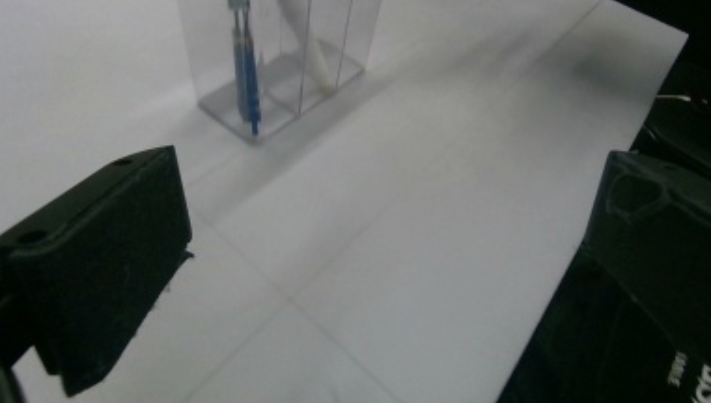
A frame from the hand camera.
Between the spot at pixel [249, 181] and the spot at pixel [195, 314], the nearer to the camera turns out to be the spot at pixel [195, 314].
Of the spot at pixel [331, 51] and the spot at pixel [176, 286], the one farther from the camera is the spot at pixel [331, 51].
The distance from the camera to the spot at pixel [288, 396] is 18.1cm.
